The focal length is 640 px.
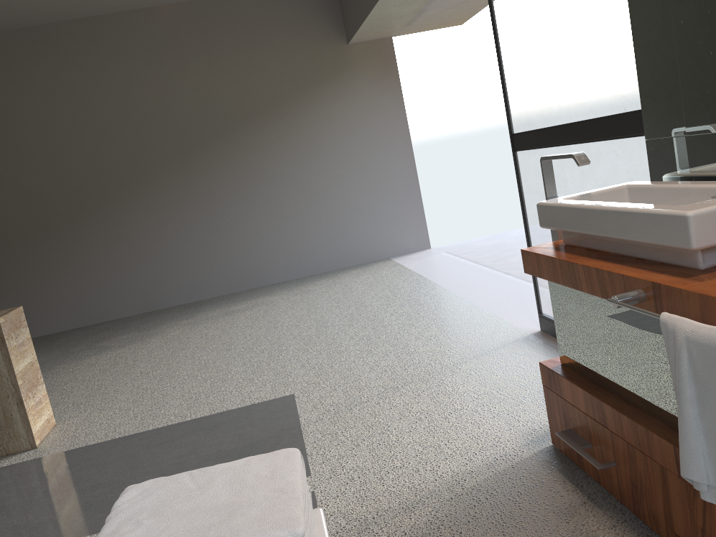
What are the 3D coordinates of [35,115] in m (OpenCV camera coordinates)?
(-3.18, -1.51, 6.28)

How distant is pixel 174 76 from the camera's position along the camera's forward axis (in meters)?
6.44

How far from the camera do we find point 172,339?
5.17 metres

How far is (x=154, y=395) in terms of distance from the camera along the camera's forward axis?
3.75 meters

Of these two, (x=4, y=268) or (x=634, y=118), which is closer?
(x=634, y=118)

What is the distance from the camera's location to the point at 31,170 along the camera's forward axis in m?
6.34

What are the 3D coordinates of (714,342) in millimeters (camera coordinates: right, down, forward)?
(638, 133, 1139)

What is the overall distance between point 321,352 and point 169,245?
3.32 meters

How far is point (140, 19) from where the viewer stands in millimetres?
6321

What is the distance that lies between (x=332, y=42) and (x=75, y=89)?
8.65ft

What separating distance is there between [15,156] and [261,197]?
244cm

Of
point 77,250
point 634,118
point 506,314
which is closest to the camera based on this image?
point 634,118

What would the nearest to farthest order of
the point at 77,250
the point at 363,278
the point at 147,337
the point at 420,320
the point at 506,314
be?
the point at 506,314 → the point at 420,320 → the point at 147,337 → the point at 363,278 → the point at 77,250

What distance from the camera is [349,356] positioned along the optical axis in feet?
12.3

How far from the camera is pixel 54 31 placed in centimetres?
621

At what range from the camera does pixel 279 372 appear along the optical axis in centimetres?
372

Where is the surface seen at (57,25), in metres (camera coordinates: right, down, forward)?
(-2.94, -2.38, 6.21)

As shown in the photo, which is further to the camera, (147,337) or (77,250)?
(77,250)

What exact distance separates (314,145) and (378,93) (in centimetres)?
89

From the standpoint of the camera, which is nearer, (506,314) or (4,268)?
(506,314)

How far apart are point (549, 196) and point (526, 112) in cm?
338

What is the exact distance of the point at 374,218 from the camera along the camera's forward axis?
22.9ft

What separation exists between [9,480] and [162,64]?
464cm
